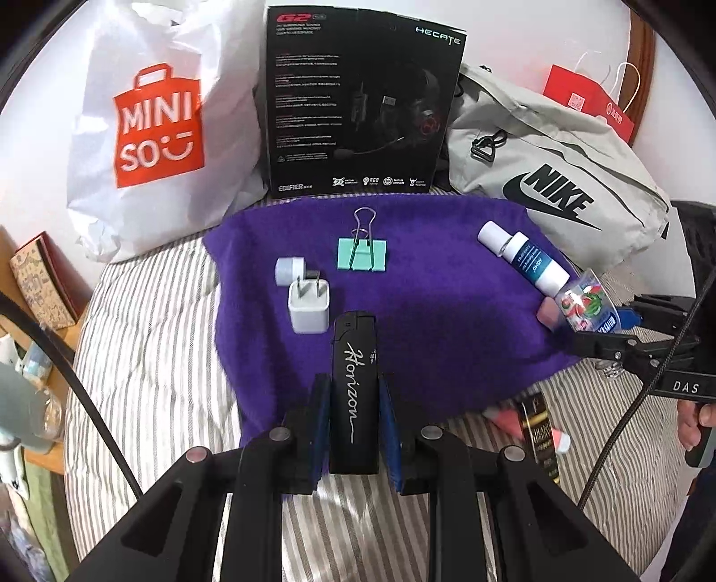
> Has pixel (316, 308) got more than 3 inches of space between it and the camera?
Yes.
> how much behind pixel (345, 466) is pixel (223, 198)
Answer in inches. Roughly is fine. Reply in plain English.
About 5 inches.
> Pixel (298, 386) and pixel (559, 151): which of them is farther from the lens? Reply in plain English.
Pixel (559, 151), it's more distant.
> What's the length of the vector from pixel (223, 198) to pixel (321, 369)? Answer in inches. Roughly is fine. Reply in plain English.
Approximately 8 inches.
